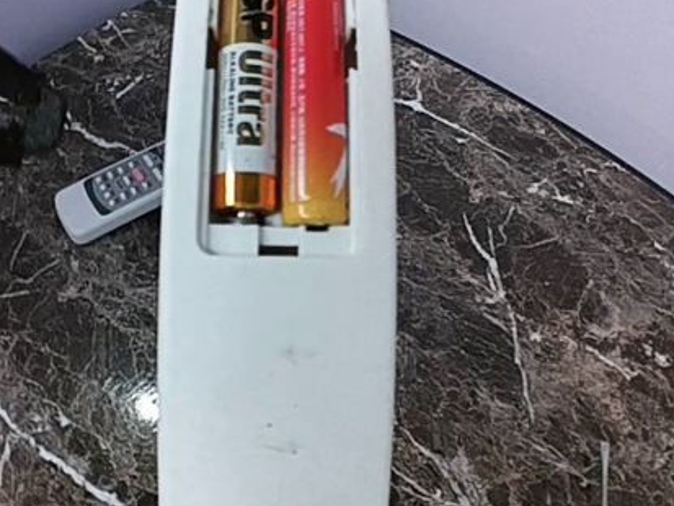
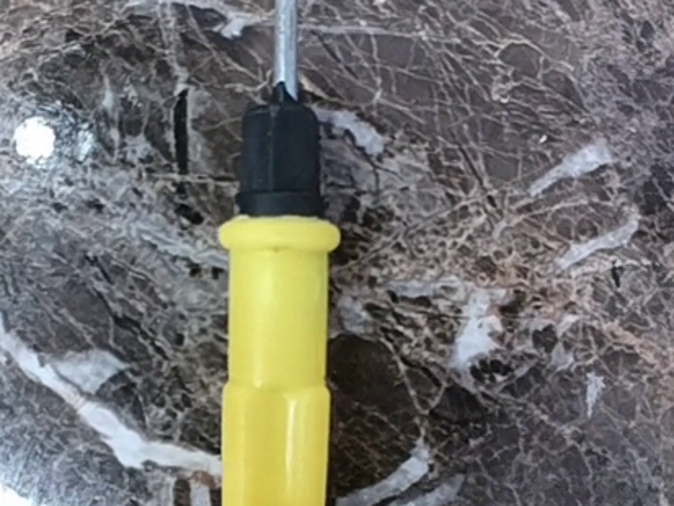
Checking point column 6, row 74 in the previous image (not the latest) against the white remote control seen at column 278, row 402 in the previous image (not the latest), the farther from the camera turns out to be point column 6, row 74 in the previous image (not the latest).
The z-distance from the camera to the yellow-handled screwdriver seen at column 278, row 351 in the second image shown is 81 millimeters.
